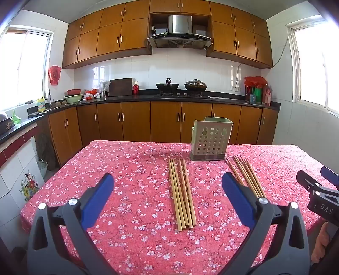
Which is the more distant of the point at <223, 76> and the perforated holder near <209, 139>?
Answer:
the point at <223, 76>
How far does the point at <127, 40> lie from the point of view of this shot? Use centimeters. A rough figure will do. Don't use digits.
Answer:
one hundred thirty-eight centimetres
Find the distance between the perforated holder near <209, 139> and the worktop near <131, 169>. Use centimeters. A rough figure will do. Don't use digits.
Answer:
twenty-six centimetres
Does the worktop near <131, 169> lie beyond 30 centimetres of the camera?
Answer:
yep
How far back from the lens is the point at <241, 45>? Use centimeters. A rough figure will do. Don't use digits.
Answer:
one hundred thirty-three centimetres
